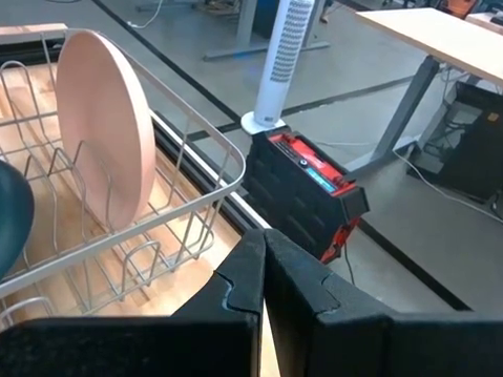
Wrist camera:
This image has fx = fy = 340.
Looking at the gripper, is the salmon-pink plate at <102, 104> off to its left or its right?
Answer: left
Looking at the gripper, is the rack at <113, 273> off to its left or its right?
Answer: left
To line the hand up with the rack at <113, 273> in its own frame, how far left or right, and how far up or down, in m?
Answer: left by 0.137 meters and down by 0.146 meters
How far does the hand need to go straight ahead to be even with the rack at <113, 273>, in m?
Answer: 0.193 meters
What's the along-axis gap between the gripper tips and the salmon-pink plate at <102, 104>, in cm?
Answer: 23.9 centimeters
